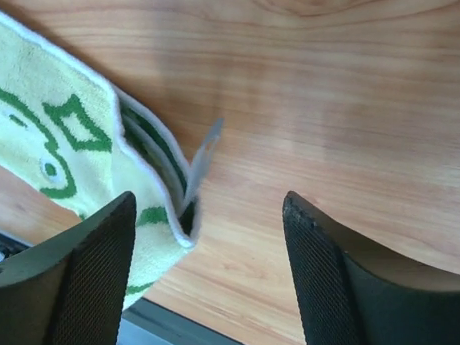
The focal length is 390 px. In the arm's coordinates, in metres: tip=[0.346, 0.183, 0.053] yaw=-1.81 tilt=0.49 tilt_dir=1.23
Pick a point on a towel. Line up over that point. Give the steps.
Towel: pixel (7, 110)
Spot straight below the gripper: (249, 140)
Gap right in the picture ≈ -0.150 m
Gap up in the picture ≈ -0.031 m (measured in the arm's xy plane; from this camera angle, the point appears above the landing spot)
Picture right, in the arm's axes = (cos(yaw), sin(yaw)) = (cos(-1.81), sin(-1.81)) = (-0.237, -0.972)
Picture up, in the arm's axes = (-sin(yaw), cos(yaw)) = (0.972, -0.237)
Move = gap right × picture right + gap up × picture up = -0.150 × (-0.237, -0.972) + (-0.031) × (0.972, -0.237) = (0.005, 0.153) m
Goal = tip + move = (0.346, 0.183) + (0.005, 0.153) = (0.351, 0.336) m
Distance to move = √(0.005² + 0.153²) = 0.153 m
Lined up before moving (within 0.02 m)? 0.153 ≥ 0.02, so no
